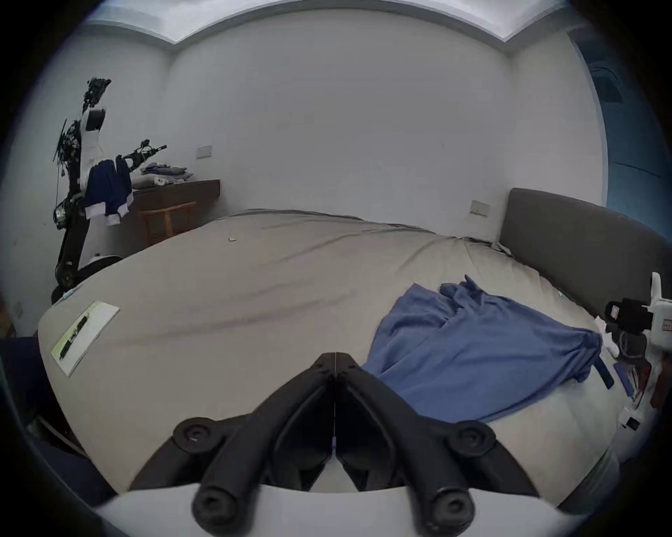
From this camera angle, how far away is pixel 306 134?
1.131 m

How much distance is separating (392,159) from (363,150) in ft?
0.642

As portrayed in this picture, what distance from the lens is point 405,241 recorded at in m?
0.921

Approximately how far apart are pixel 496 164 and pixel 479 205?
14.19 inches

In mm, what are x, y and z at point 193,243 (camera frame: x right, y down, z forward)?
(-553, -99, 637)

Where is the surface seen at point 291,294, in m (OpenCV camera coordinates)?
(-0.096, 0.053, 0.415)

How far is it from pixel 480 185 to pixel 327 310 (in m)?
1.461

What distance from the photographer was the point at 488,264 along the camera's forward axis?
0.765 meters

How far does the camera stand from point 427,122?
99.8 cm

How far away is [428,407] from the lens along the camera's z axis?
0.194 m

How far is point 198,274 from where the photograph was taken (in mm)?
440

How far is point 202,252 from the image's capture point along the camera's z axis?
1.867ft

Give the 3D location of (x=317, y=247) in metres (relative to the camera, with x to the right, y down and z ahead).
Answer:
(-0.067, -0.077, 0.699)

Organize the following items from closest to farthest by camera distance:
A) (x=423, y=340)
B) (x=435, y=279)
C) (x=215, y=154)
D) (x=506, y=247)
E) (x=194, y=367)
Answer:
(x=194, y=367)
(x=423, y=340)
(x=435, y=279)
(x=506, y=247)
(x=215, y=154)

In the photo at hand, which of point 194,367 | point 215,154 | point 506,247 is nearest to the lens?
point 194,367

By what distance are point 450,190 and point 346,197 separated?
74.0 centimetres

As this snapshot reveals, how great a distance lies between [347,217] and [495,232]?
1184 mm

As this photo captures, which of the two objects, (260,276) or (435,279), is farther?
(435,279)

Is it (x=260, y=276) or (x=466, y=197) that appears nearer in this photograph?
(x=260, y=276)

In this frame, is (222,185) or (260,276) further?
(222,185)

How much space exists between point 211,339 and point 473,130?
1735mm

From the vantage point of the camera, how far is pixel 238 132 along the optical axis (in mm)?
1141

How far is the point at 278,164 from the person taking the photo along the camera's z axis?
4.055 ft
